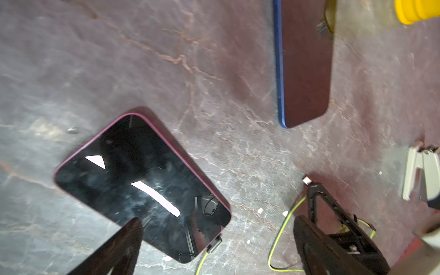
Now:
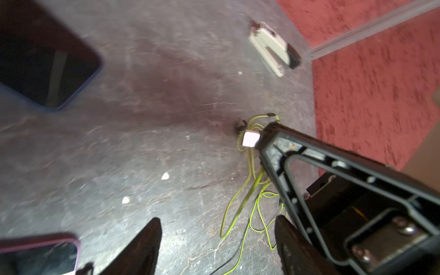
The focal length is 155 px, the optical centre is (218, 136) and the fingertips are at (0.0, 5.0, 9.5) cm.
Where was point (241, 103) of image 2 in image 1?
[361, 198]
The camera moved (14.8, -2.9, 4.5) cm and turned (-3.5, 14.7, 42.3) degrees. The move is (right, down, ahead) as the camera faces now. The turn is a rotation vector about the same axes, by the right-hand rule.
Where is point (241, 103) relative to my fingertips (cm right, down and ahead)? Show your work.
In image 1: (361, 198)
Lens distortion: small
Corrected for the turn = (361, 198) rotated by (3.5, -14.7, -42.3) degrees = (303, 99)
Disparity in x = 303 - 241 = 62 px
Pixels from centre = 303 - 218 = 85 px
Depth = (focal length · move right - pixels from centre · move ahead) / disparity = (155 · 14.8 - 85 · 4.5) / 62 = (2294 - 382.5) / 62 = 1911.5 / 62 = 30.8 cm
Right of the camera ≈ 4.5 cm
Down from the camera ≈ -6.2 cm
From the fingertips = (right, down, depth) - fingertips = (4.5, -6.2, 30.8) - (0.0, 5.0, 9.5) = (4.5, -11.2, 21.3) cm
If I closed now, would that point be between the fingertips? no
